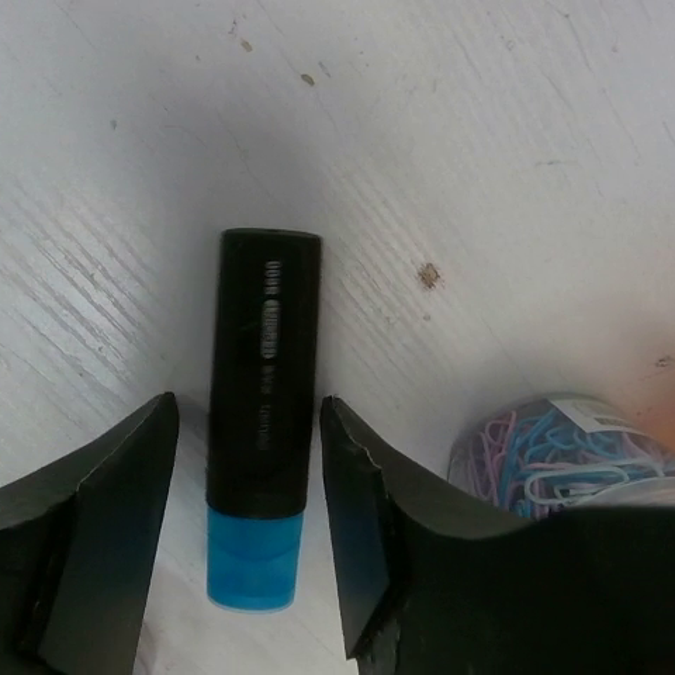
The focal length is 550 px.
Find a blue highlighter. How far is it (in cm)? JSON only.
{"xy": [269, 274], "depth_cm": 12.8}
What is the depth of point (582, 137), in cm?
12.8
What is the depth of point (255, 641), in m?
0.18
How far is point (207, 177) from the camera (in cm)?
12.9
